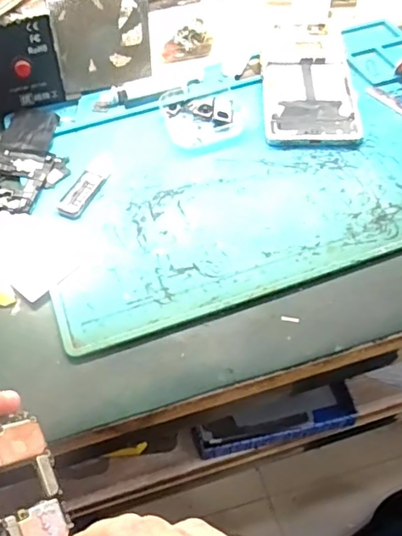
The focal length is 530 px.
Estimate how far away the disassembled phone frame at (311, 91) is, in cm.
46.3
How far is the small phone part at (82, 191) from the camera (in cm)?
39.5
